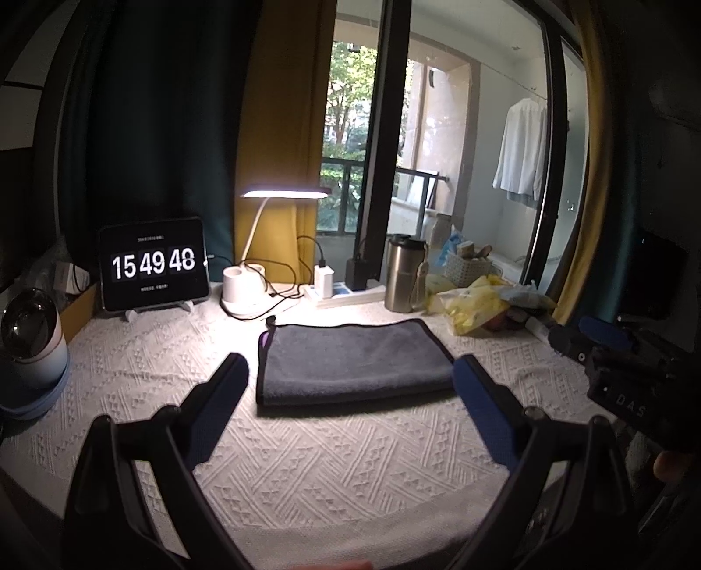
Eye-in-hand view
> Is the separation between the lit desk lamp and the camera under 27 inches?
Yes.
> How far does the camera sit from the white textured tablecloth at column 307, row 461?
9.6 inches.
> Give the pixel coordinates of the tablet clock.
column 154, row 263
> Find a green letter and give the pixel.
I don't see a green letter.
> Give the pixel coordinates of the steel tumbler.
column 405, row 274
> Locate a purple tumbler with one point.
I'd need a view that shows the purple tumbler, and this one doesn't.
